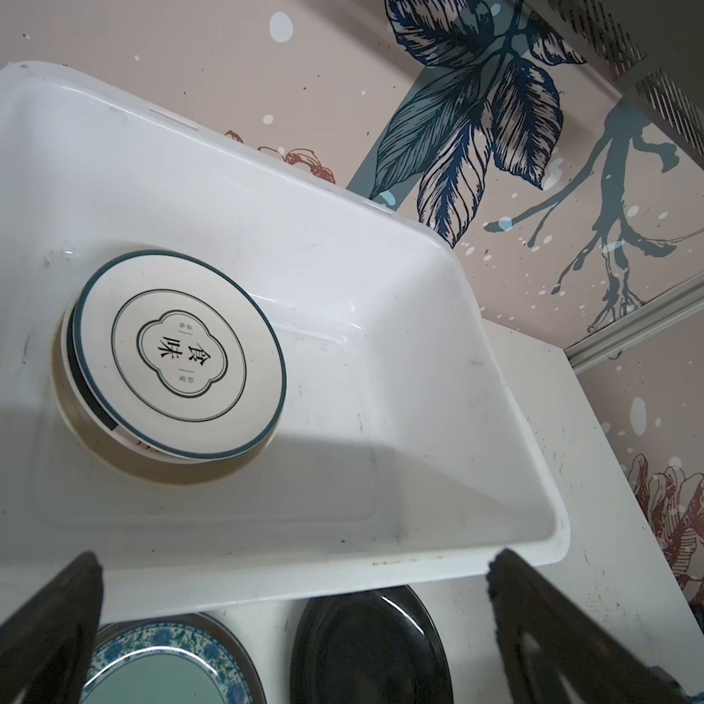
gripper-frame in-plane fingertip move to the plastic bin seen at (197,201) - 3.3 inches left, 1.4 inches up
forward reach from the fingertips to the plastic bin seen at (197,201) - 12.3 inches
